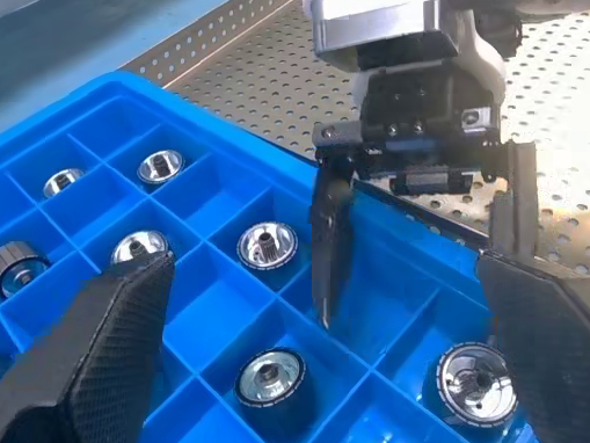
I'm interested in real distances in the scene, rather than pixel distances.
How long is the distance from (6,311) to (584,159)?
0.374 meters

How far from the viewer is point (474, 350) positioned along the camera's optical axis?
0.198 metres

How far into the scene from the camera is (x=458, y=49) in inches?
6.04

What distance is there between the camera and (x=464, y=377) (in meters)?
0.195

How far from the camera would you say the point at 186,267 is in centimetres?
24.7

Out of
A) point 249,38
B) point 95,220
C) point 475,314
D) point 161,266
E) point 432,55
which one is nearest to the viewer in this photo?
point 161,266

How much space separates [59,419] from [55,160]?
1.019 feet

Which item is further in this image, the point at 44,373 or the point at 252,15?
the point at 252,15

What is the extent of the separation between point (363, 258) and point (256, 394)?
86 millimetres

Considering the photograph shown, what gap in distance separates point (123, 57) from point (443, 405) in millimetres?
469

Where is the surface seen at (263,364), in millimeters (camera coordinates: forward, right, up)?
(209, -15, -66)

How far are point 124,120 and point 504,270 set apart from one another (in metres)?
0.325

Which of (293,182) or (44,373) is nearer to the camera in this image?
(44,373)

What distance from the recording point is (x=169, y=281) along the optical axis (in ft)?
0.326

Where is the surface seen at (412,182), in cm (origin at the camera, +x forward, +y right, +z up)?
(20.6, 5.2, 1.7)

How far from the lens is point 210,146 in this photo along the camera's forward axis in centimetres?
29.2

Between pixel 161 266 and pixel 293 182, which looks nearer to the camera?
pixel 161 266

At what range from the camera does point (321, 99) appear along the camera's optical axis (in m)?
0.397

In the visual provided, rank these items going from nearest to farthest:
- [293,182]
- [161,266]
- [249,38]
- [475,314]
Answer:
[161,266], [475,314], [293,182], [249,38]

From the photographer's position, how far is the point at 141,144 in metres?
0.316

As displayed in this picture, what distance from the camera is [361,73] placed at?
0.624 feet

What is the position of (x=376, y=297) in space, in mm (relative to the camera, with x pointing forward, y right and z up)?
(241, 42, -40)

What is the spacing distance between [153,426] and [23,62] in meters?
0.487
